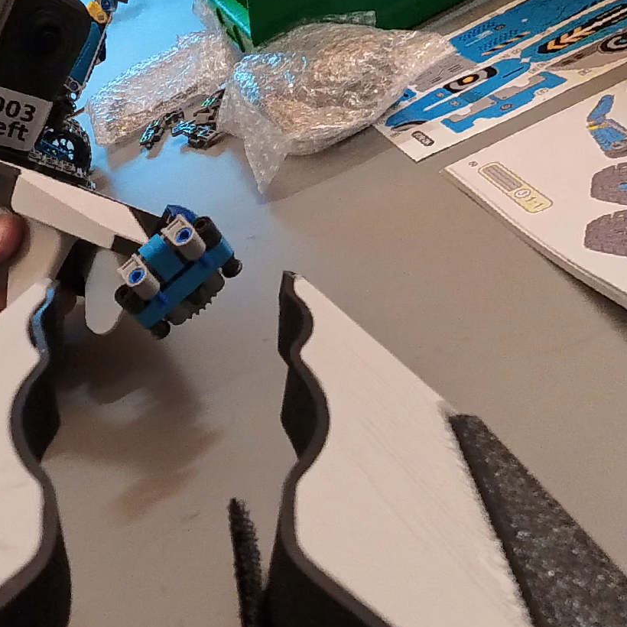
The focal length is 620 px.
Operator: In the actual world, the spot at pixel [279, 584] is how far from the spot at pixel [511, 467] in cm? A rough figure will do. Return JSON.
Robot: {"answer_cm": 4}
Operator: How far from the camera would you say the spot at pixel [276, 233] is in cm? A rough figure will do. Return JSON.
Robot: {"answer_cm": 34}
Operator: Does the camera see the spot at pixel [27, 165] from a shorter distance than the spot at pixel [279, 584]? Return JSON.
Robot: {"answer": false}
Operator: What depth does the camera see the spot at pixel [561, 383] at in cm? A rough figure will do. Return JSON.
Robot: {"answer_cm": 22}
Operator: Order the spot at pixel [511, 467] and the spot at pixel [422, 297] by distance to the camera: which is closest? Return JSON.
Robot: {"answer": "spot at pixel [511, 467]"}
